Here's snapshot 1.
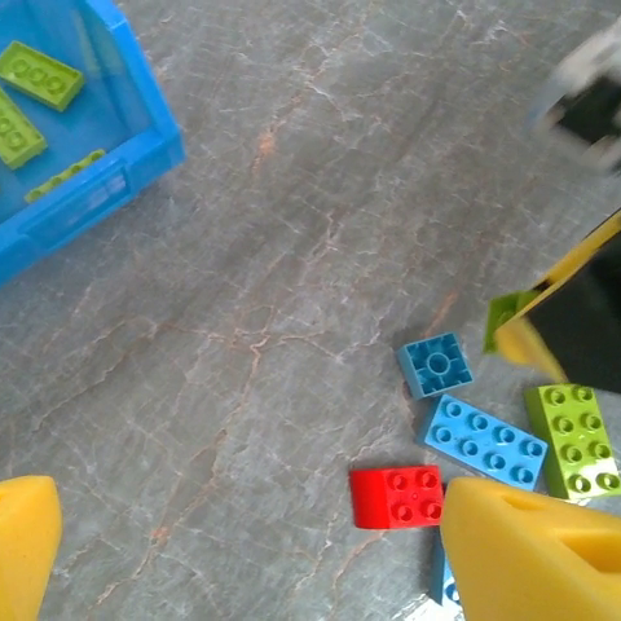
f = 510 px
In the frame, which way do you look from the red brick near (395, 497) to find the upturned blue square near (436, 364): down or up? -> up
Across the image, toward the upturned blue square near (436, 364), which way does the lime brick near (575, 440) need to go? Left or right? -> left
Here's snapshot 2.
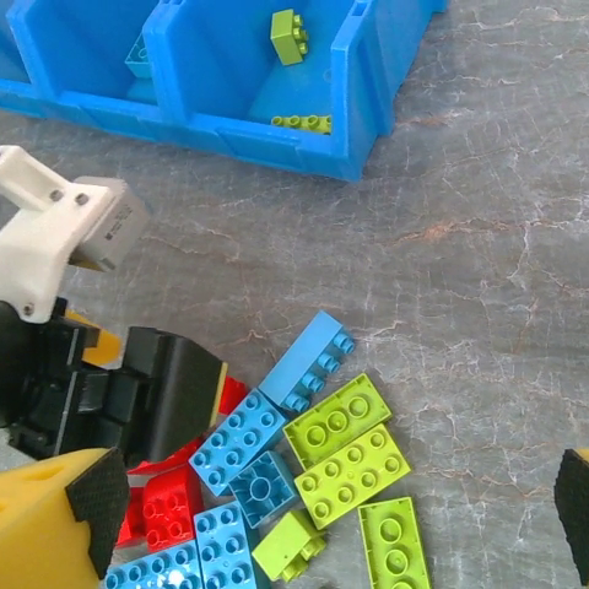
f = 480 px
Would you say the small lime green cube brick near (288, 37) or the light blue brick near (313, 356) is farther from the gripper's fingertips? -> small lime green cube brick
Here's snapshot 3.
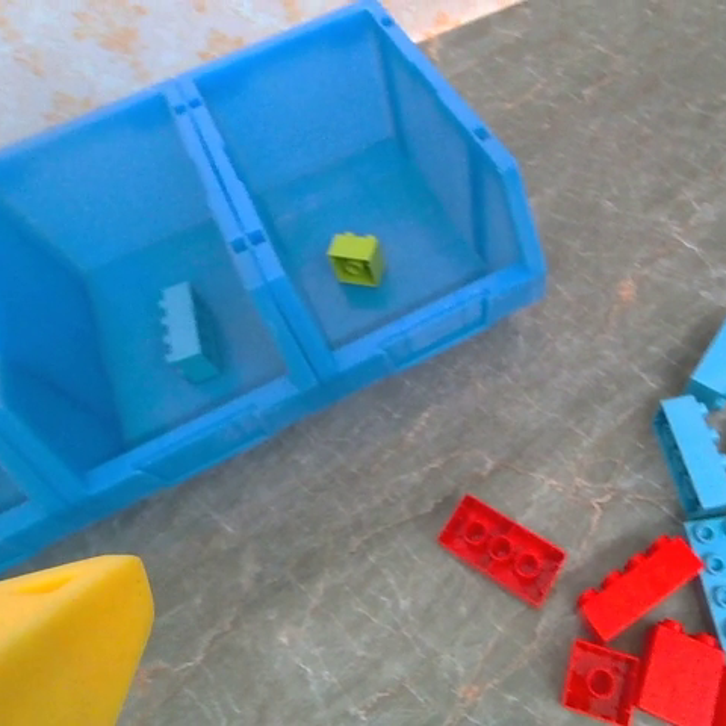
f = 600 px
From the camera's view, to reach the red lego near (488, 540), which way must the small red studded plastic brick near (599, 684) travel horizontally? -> left
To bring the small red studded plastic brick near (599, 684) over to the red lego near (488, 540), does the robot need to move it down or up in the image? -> up
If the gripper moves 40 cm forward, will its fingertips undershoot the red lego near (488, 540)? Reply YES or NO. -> NO
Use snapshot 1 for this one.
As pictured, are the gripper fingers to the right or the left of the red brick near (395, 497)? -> left
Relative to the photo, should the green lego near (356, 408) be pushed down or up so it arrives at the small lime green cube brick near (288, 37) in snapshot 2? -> up
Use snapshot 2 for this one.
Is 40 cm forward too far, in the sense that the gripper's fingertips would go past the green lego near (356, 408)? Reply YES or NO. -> YES
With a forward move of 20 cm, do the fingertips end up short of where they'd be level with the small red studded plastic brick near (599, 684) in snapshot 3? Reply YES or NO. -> NO
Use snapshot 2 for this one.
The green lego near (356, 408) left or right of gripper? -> right
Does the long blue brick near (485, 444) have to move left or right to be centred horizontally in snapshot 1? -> left
